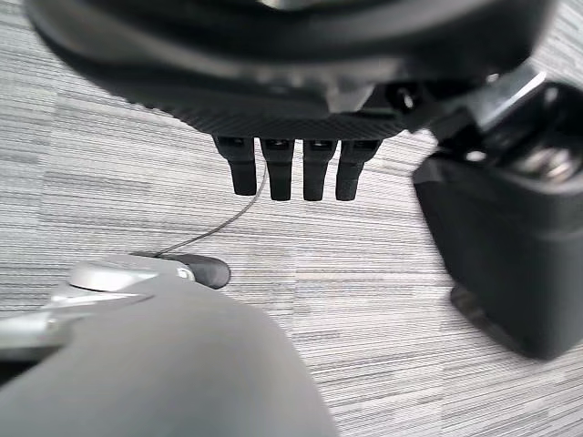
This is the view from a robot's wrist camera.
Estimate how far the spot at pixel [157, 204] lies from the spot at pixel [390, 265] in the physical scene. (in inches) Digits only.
23.0
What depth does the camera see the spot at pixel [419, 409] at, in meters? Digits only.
0.776
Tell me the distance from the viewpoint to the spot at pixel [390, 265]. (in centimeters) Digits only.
76.0
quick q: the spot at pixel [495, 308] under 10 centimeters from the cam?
yep
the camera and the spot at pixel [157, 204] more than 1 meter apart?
nope
